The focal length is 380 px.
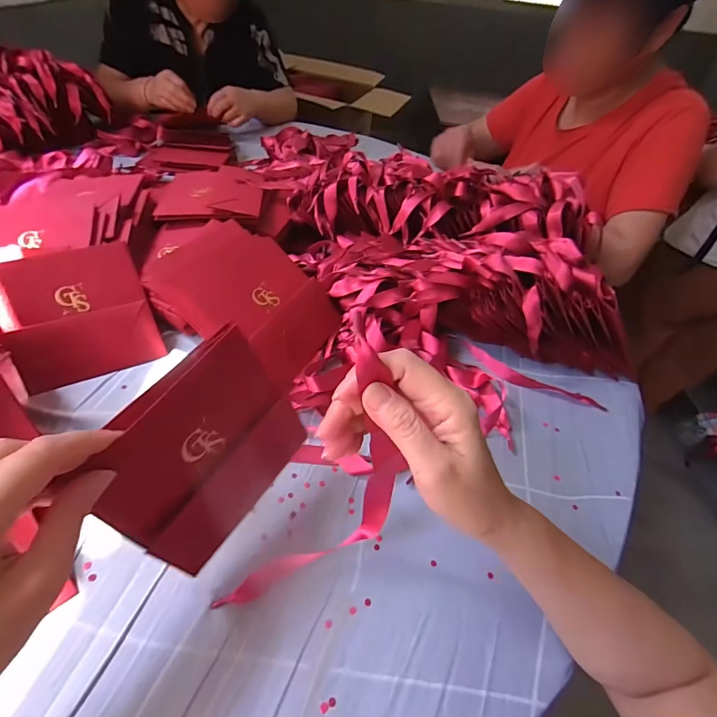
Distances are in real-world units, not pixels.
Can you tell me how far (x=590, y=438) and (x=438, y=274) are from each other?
0.835ft

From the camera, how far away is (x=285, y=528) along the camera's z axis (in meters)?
0.333

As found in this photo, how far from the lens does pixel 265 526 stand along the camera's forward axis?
0.331m

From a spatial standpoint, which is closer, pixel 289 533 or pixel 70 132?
pixel 289 533

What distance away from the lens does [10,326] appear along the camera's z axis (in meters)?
0.388

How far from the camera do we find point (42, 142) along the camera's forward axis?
745mm

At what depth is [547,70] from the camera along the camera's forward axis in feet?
2.288

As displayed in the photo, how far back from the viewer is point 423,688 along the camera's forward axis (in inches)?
10.61

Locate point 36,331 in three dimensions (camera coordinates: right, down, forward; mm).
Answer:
(-334, -28, 383)

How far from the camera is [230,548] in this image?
0.314m

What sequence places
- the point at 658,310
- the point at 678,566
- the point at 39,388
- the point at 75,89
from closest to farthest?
the point at 39,388, the point at 75,89, the point at 658,310, the point at 678,566

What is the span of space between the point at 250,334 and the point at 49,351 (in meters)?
0.216

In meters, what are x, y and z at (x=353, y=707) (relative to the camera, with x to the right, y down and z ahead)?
(-0.003, 0.238, 0.258)

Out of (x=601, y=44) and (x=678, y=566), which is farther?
(x=678, y=566)

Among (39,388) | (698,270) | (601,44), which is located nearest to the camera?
(39,388)

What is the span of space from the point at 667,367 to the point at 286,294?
130.3 centimetres

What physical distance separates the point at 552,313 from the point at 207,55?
115.8cm

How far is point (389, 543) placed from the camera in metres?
0.332

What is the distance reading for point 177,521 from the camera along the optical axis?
25.6 centimetres

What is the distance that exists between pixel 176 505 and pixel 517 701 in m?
0.276

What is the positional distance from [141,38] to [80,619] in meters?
1.276

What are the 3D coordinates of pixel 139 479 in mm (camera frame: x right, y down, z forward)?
(-133, 73, 225)
